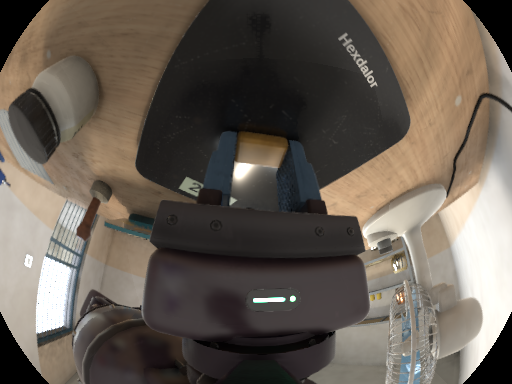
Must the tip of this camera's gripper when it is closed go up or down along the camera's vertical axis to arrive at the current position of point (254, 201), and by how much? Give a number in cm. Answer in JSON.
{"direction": "down", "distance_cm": 3.9}

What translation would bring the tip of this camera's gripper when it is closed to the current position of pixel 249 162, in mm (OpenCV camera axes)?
(-7, 7, -5)

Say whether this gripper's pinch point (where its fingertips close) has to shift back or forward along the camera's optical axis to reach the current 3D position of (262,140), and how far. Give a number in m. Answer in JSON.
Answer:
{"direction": "back", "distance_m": 0.019}

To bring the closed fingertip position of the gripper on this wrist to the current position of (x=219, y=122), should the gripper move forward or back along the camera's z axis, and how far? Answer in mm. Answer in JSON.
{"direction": "back", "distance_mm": 21}

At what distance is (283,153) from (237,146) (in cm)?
3.2

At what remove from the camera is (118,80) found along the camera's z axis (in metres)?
0.083

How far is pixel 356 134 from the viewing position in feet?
0.360

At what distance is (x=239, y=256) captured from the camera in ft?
0.198

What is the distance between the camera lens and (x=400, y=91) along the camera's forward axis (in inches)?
2.88

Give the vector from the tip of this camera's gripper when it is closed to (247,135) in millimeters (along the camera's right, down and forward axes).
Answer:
(-8, -9, -19)

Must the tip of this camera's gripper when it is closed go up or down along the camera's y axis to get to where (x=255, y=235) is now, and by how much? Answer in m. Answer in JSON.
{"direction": "down", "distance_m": 0.045}

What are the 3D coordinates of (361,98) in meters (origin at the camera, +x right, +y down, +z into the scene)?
(0.070, -0.062, 0.086)

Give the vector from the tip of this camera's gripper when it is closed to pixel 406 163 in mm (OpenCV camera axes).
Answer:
(183, -7, 22)

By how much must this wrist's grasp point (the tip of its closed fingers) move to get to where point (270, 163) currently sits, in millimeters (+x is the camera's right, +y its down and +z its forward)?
(9, 7, -4)

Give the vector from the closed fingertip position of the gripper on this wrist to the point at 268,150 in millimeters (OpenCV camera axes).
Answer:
(6, 0, -14)

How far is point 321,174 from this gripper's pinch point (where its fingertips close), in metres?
0.063

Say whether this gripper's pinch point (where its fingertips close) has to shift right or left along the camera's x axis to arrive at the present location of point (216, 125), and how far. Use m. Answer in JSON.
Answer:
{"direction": "left", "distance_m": 0.029}

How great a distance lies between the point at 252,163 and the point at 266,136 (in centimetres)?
2.3

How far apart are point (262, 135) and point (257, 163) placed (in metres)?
0.022

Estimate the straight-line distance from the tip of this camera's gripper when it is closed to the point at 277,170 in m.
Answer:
0.023
